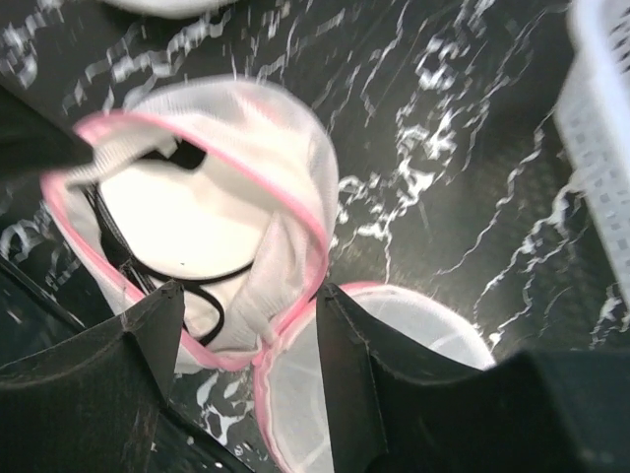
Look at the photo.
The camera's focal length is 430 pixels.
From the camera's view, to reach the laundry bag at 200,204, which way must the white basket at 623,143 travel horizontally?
left
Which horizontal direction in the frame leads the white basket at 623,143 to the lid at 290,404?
left
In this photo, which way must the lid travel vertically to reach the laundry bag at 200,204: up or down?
up
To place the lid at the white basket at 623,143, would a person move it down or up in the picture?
up
